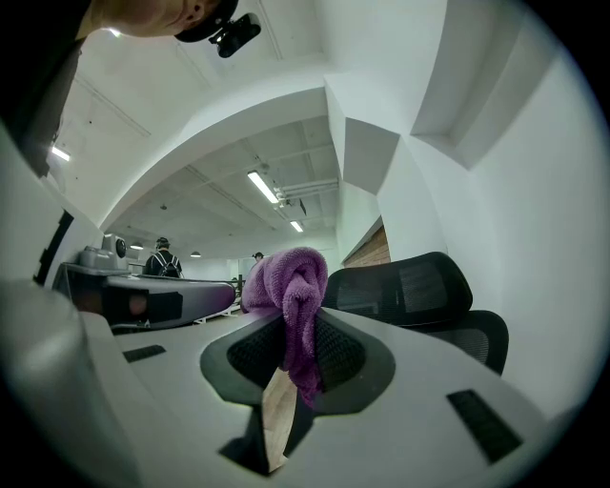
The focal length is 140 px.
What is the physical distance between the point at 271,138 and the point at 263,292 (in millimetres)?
2575

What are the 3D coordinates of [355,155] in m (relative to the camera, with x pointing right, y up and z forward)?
(0.235, 0.367, 0.562)

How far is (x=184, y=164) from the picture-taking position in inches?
40.68

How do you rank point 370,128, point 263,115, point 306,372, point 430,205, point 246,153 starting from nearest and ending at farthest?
1. point 306,372
2. point 430,205
3. point 370,128
4. point 263,115
5. point 246,153

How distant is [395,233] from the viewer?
24.39 inches

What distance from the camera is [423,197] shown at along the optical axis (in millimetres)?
356

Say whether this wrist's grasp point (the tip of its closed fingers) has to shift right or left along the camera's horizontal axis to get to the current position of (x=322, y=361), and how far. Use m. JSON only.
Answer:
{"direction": "right", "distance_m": 0.021}

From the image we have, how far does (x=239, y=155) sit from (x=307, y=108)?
2033mm

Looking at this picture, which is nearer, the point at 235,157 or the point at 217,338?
the point at 217,338

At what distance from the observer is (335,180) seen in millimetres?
2728

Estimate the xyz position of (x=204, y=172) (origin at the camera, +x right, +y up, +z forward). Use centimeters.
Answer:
(-204.9, 138.1, 251.7)

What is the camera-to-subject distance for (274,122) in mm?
838

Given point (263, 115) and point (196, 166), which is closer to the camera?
point (263, 115)

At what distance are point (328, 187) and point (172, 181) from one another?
3476mm

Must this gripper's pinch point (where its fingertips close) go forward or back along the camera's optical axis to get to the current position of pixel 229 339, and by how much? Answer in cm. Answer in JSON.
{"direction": "back", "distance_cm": 5.1}

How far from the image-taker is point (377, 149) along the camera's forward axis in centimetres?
45.6

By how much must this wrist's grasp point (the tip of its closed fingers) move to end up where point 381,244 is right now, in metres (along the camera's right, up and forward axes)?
(0.822, -0.007, 1.246)

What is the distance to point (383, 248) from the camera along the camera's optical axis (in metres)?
1.311

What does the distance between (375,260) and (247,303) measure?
182.2 cm

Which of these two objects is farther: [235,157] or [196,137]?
[235,157]

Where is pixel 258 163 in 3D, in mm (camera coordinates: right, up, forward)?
(-823, 1435, 2491)

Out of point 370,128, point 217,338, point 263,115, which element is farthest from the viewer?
point 263,115

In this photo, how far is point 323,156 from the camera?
2382 millimetres

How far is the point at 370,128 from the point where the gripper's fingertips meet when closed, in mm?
582

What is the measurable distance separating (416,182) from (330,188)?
2633 mm

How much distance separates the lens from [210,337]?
53 millimetres

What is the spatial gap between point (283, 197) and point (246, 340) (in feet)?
10.571
